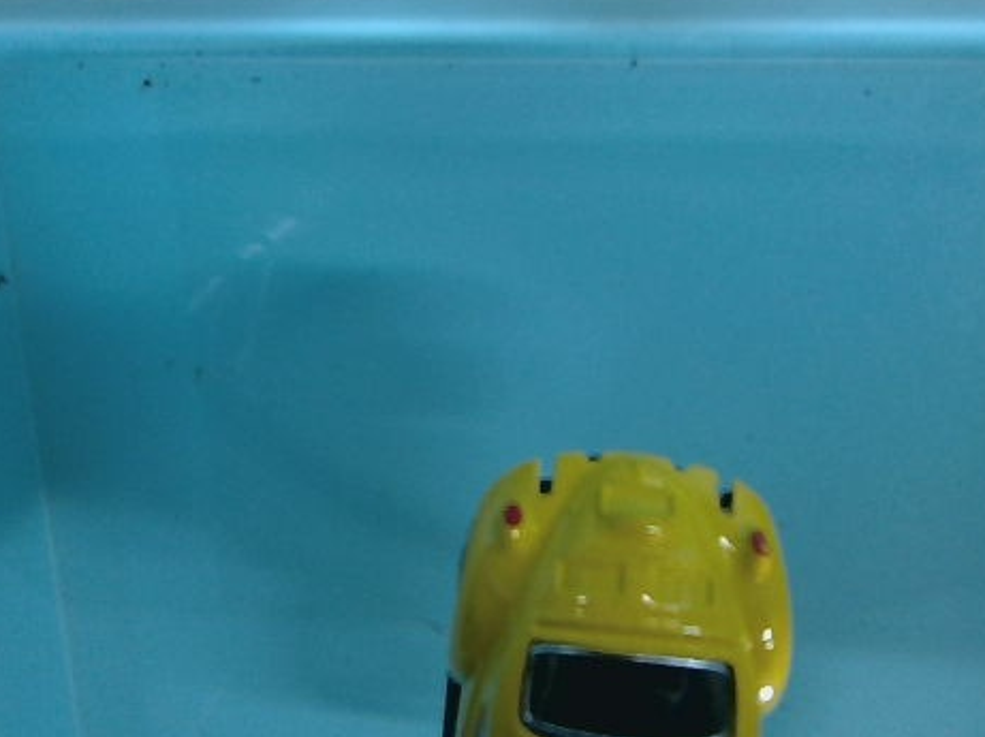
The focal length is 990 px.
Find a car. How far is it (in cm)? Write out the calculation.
Location: (624, 624)
Edge pixels: (454, 637), (791, 637)
Span in the image = 791 − 454 = 337 px
True span ≈ 4.5 cm
Distance = focal length × true span ÷ span in the image = 990 × 4.5 ÷ 337 = 13.2 cm
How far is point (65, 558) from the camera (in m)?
0.234
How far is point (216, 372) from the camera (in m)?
0.217
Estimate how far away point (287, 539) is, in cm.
22.7
